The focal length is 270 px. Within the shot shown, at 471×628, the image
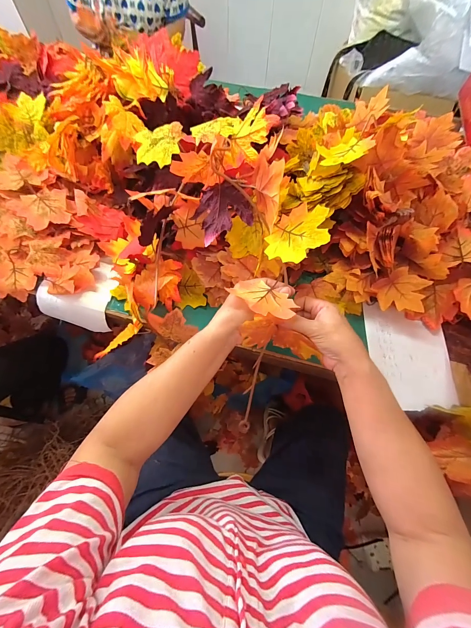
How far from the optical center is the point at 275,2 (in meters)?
1.56

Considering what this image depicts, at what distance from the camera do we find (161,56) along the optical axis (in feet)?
2.04

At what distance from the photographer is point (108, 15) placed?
43.45 inches

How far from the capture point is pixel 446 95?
108.4 cm

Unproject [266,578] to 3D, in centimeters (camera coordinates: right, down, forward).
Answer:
(2.8, 23.7, 23.7)

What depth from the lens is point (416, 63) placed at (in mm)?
1000

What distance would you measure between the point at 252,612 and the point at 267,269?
1.312 feet

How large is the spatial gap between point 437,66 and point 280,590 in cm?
161.9

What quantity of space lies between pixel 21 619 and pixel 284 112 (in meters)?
0.78

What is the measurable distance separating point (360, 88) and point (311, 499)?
1.55 metres

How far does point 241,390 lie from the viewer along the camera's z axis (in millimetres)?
985

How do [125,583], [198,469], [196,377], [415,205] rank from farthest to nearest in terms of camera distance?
[198,469]
[415,205]
[196,377]
[125,583]

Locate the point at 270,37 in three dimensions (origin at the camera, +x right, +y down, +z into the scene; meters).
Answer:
(0.219, -1.743, 1.670)

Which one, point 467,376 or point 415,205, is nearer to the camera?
point 467,376

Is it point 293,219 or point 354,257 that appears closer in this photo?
point 293,219

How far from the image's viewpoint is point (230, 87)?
33.92 inches

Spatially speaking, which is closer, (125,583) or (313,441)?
(125,583)

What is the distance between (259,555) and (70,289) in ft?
1.51

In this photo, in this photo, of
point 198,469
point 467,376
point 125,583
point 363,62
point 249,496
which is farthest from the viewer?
point 363,62

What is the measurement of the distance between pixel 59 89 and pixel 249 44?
5.993 ft

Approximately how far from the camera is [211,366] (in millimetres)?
352

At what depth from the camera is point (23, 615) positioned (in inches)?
6.16

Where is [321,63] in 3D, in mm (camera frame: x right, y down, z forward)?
(540, -1572, 1666)
